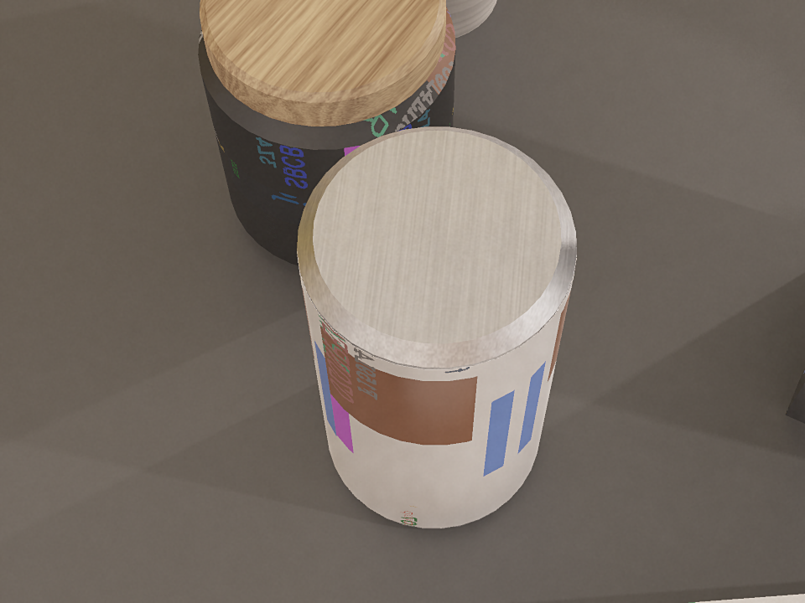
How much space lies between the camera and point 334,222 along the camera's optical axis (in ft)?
1.023

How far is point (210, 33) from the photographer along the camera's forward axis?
0.371 metres

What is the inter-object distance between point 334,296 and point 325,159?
8.8 cm

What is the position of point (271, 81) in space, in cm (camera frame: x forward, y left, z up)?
(36.3, 3.6, 6.0)

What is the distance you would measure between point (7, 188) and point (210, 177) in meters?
0.070

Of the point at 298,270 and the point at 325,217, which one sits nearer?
the point at 325,217

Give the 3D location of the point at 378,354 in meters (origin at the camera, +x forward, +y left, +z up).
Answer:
(0.300, 0.005, -0.012)

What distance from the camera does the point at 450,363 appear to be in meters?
0.298

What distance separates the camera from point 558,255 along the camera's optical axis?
307 mm

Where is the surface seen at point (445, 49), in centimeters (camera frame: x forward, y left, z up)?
(38.9, -1.3, 7.4)

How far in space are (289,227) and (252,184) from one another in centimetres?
2.0

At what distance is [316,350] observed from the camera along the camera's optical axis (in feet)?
1.097

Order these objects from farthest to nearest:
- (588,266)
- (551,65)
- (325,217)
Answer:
1. (551,65)
2. (588,266)
3. (325,217)

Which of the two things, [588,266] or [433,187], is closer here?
[433,187]

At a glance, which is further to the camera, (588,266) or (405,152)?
(588,266)

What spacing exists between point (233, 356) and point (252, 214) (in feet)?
0.152

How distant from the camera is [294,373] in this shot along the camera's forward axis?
42.8 centimetres

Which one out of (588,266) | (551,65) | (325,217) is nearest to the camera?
(325,217)

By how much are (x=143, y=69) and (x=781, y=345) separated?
245 millimetres

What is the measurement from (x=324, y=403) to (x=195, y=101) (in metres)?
0.160

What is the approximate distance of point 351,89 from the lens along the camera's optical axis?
14.23 inches

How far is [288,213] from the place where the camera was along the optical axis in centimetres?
41.1

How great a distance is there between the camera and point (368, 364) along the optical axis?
1.005ft
